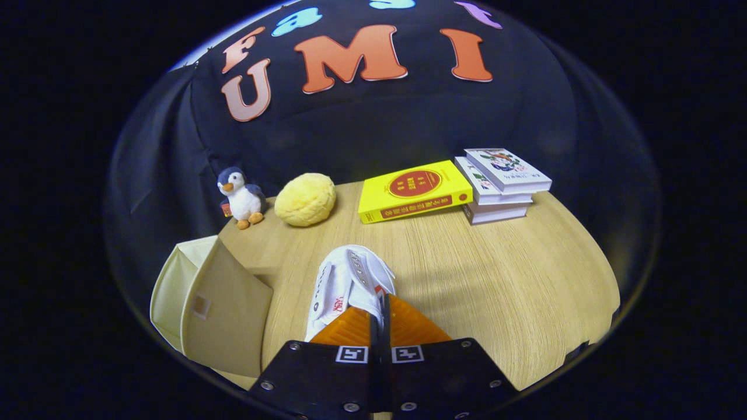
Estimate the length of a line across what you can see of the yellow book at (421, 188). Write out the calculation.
Actual span ≈ 27.1 cm
Edge pixels: (359, 202), (467, 179)
Apparent span = √((467 − 359)² + (202 − 179)²) = 110 px
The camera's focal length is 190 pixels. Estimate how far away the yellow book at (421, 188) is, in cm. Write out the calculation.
Depth = focal length × actual span ÷ apparent span = 190 × 27.1 ÷ 110 = 46.8 cm
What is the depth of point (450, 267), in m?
0.317
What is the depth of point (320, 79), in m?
0.448
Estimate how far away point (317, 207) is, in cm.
44.6
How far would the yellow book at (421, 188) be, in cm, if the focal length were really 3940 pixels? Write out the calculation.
Depth = focal length × actual span ÷ apparent span = 3940 × 27.1 ÷ 110 = 970.7 cm
